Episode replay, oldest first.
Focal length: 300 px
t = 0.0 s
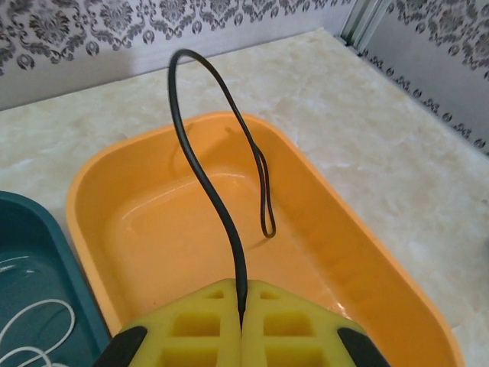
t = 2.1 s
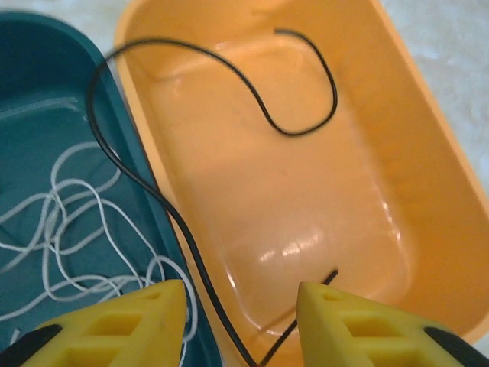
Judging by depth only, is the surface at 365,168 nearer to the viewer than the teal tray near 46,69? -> no
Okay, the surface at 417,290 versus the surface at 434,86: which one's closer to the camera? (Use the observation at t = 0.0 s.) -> the surface at 417,290
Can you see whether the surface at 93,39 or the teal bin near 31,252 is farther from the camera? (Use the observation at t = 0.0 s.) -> the surface at 93,39
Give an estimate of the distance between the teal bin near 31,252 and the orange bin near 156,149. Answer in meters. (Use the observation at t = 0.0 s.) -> around 0.113 meters
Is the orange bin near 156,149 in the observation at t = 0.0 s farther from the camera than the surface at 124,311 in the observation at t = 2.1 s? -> yes
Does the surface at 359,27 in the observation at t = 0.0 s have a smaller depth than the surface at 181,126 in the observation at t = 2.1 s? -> no
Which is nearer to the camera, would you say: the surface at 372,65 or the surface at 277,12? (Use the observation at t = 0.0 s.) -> the surface at 277,12
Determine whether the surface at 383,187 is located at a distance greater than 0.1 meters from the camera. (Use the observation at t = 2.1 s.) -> yes
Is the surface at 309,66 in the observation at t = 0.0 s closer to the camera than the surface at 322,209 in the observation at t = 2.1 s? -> no
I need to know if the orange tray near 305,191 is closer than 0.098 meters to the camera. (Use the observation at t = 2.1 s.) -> no
